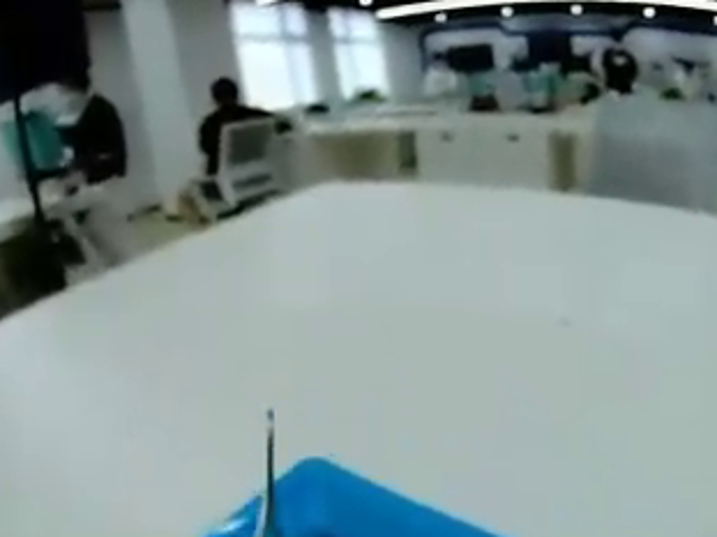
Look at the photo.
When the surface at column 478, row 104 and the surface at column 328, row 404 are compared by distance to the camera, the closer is the surface at column 328, row 404.
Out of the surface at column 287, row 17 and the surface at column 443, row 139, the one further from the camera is the surface at column 287, row 17.
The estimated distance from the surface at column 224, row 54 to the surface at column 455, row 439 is 4.02 metres.
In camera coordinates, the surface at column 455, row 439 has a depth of 0.31 metres.
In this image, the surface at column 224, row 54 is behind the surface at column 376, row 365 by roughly 3.26 metres.
